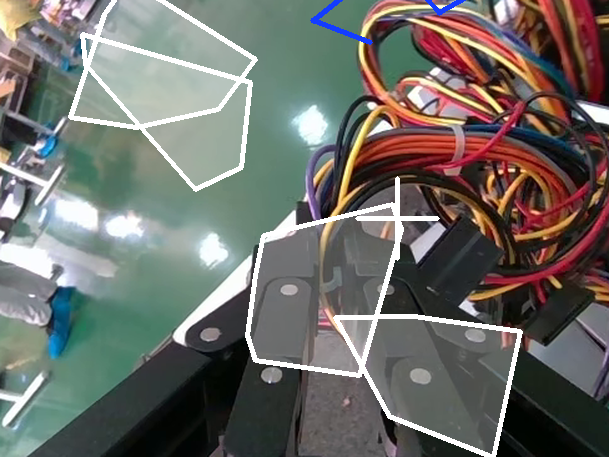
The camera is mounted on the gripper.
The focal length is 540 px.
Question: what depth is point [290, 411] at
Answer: 0.09m

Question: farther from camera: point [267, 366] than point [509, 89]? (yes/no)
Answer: No

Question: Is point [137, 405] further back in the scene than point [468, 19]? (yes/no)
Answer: No

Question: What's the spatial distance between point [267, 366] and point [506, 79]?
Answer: 0.25m

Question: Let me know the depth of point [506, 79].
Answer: 0.29m

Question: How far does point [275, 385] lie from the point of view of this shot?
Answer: 0.09m

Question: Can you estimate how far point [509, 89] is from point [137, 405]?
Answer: 0.26m

